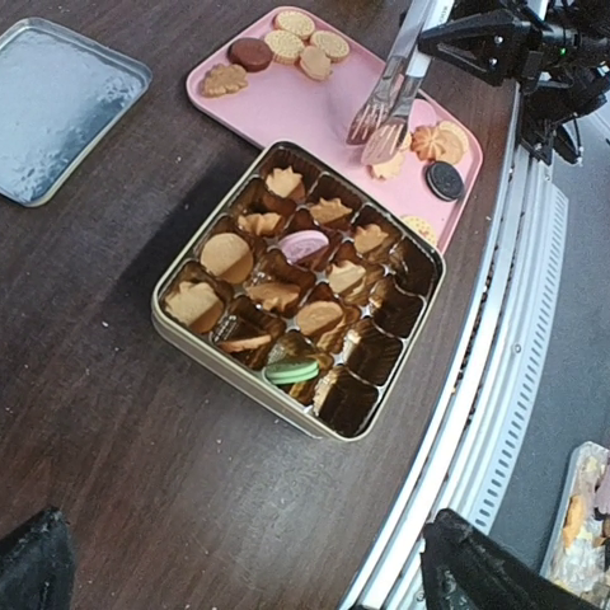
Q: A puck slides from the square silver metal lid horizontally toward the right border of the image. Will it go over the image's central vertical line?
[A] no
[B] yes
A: B
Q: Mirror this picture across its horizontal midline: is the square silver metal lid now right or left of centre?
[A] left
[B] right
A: A
